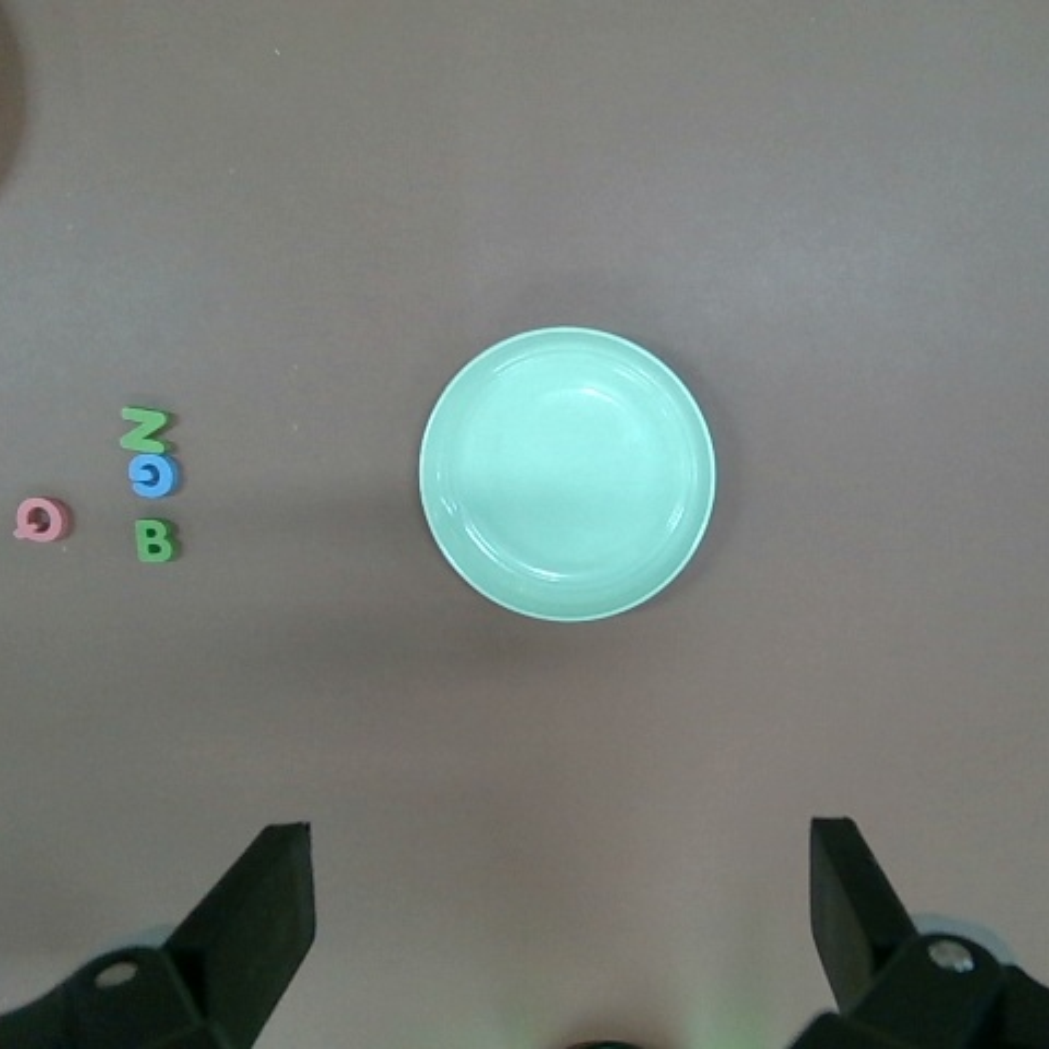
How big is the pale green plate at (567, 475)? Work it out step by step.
True span ≈ 19.9 cm
Edges: (418, 475), (715, 475)
Apparent span = 715 - 418 = 297 px
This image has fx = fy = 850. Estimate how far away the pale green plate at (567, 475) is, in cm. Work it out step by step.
Distance from the camera = focal length · true span / apparent span = 850 · 19.9 / 297 = 57.0 cm
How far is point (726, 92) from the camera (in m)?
0.54
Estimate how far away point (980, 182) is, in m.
0.55
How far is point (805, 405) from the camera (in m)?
0.58
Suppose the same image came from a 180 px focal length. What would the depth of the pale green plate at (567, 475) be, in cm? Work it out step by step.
Distance from the camera = focal length · true span / apparent span = 180 · 19.9 / 297 = 12.1 cm
